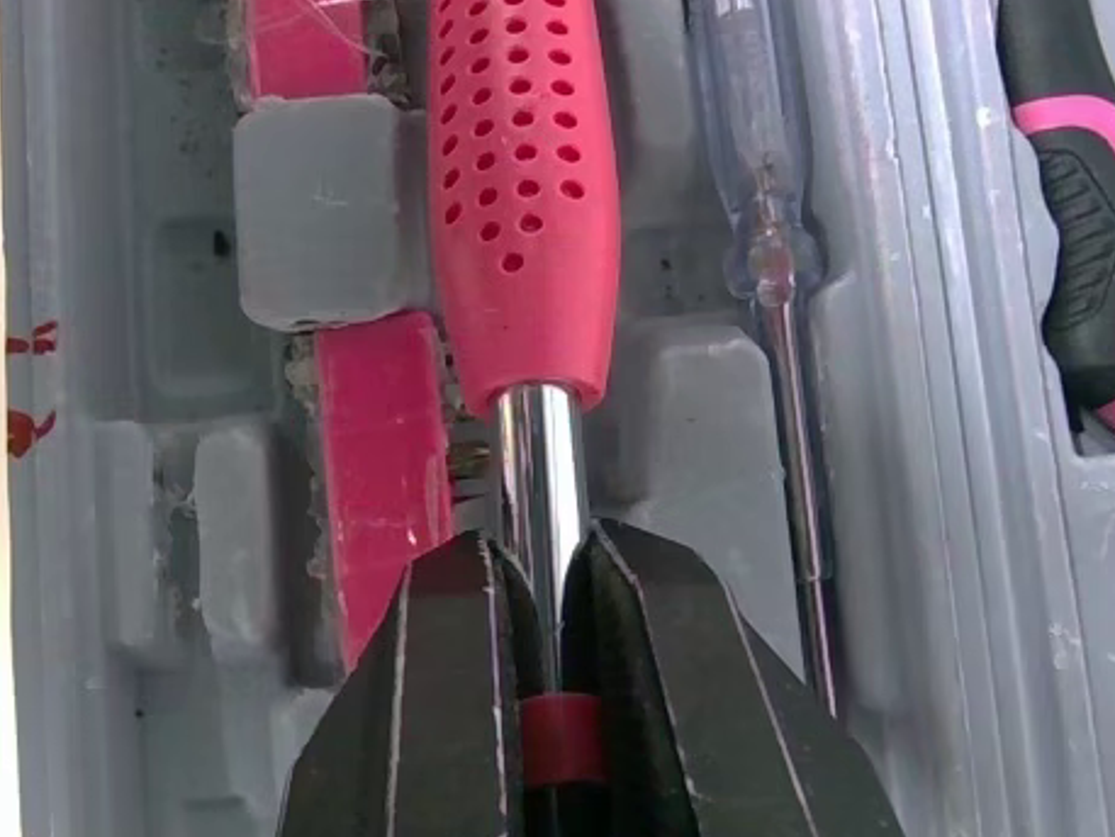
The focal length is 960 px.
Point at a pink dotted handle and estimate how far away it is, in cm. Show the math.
Location: (519, 186)
Edge pixels: (428, 167), (613, 161)
Span in the image = sqrt((613 - 428)^2 + (167 - 161)^2) = 185 px
True span ≈ 2.1 cm
Distance from the camera = focal length * true span / span in the image = 960 * 2.1 / 185 = 10.9 cm
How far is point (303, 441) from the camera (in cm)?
12.5
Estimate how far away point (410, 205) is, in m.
0.123
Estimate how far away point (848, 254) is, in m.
0.119
